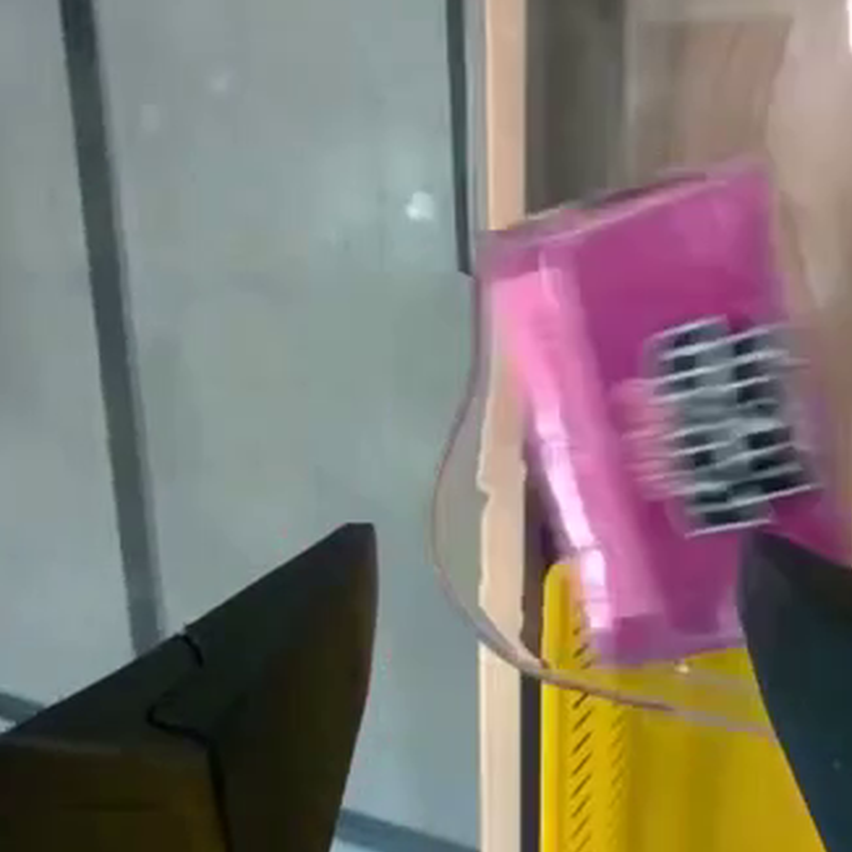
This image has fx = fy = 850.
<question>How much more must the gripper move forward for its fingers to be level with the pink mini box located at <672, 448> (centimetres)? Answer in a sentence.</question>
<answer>The fingertips would come level with the pink mini box located at <672, 448> after a forward move of 1.9 cm.</answer>
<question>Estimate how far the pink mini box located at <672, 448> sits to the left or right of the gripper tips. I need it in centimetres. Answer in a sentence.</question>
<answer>The TCP must translate sideways to align with the pink mini box located at <672, 448>, by 1.8 cm right.</answer>
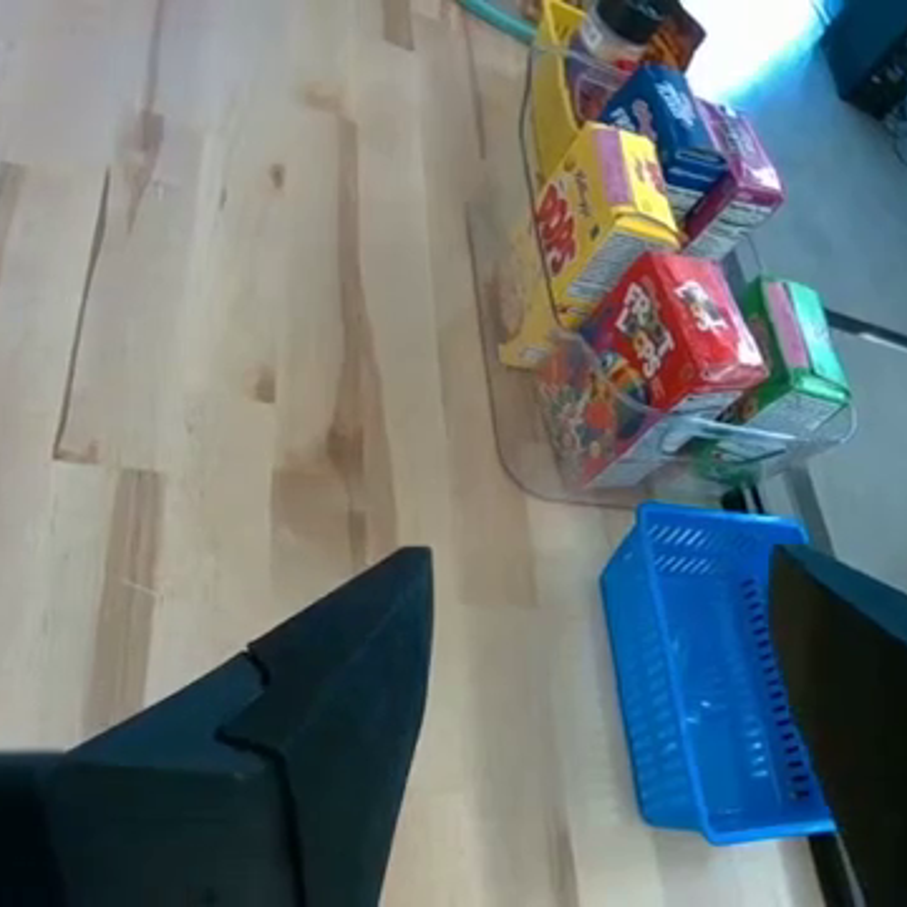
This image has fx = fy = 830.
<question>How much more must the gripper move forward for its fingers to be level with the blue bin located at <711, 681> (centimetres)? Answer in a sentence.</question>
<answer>The fingertips would come level with the blue bin located at <711, 681> after a forward move of 27.1 cm.</answer>
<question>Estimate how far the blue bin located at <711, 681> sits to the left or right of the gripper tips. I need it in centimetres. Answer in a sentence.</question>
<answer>The TCP must translate sideways to align with the blue bin located at <711, 681>, by 7.9 cm right.</answer>
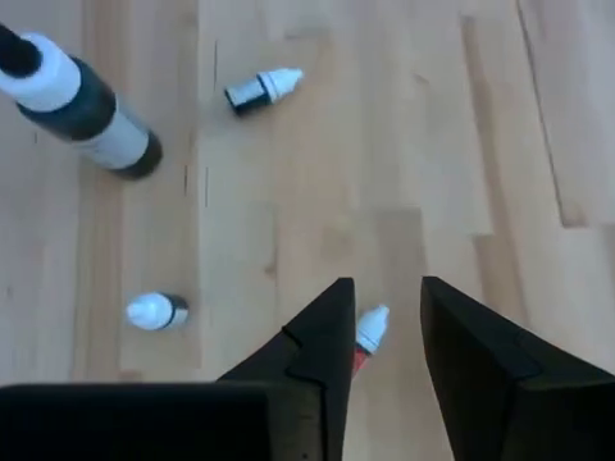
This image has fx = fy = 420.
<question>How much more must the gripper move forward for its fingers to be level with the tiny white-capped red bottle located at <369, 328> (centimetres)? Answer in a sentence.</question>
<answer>The fingertips would come level with the tiny white-capped red bottle located at <369, 328> after a forward move of 9.7 cm.</answer>
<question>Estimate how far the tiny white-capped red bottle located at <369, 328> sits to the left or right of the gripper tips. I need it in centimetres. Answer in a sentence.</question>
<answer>The TCP must translate sideways to align with the tiny white-capped red bottle located at <369, 328>, by 0.4 cm left.</answer>
